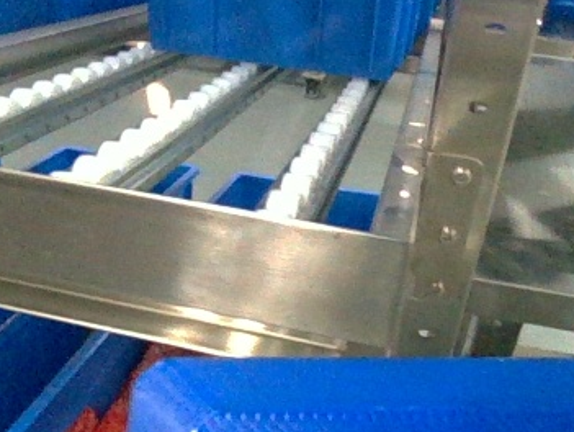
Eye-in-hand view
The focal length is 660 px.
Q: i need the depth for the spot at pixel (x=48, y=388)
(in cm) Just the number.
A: 80
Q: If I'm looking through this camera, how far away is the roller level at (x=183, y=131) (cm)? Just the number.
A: 61
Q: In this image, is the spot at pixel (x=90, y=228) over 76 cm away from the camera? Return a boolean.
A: False
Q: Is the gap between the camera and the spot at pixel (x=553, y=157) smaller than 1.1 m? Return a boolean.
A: True
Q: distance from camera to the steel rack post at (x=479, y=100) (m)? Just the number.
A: 0.44
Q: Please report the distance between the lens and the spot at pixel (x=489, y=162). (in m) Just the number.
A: 0.46
